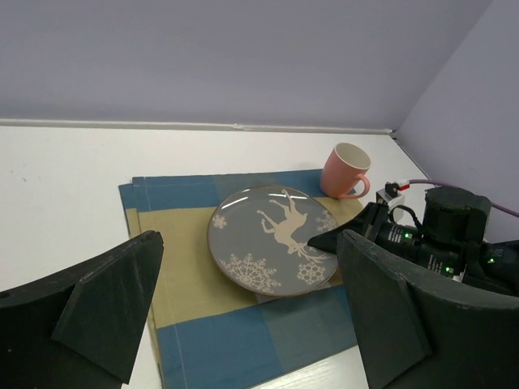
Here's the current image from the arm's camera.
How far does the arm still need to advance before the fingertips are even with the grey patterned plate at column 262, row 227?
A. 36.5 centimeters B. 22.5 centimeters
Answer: B.
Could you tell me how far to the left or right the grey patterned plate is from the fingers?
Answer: Right: 0.7 centimeters
